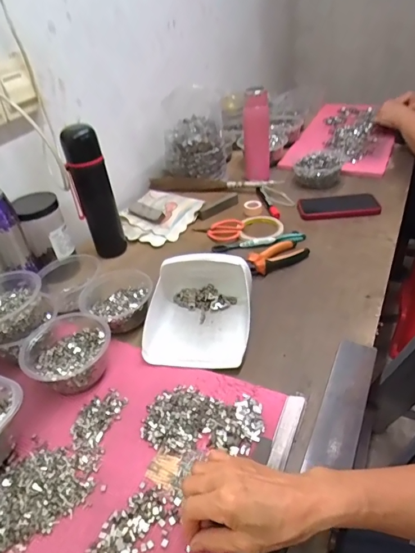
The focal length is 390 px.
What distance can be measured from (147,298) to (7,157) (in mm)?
362

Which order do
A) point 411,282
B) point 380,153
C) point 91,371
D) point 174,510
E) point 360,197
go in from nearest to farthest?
point 174,510
point 91,371
point 360,197
point 380,153
point 411,282

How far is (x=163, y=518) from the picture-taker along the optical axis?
39.5 centimetres

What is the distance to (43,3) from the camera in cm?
69.0

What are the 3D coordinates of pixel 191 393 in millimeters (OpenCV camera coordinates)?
(-20, 150, 504)

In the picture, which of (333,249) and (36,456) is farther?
(333,249)

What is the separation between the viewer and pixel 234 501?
0.331 metres

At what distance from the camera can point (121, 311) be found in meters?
0.596

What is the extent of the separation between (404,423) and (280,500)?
1.041m

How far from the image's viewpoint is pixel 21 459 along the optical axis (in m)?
0.458

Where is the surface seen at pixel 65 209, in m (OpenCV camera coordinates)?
(-0.269, -0.127, 0.746)

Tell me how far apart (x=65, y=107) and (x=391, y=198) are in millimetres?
724

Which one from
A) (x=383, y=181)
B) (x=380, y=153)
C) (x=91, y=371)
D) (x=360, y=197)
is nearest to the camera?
(x=91, y=371)

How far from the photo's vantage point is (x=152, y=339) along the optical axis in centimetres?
57.6

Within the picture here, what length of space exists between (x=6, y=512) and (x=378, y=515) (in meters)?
0.358

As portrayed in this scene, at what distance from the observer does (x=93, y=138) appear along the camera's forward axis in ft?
2.277

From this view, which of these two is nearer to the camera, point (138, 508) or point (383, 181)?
point (138, 508)

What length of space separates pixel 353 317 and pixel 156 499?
38.5 centimetres

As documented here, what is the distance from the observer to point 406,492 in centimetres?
34.7

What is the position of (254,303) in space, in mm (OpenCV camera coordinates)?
(76, 44, 639)

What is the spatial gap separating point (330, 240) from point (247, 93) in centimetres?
42.1

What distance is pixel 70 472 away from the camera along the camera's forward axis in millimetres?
441

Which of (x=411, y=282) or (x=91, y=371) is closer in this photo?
(x=91, y=371)
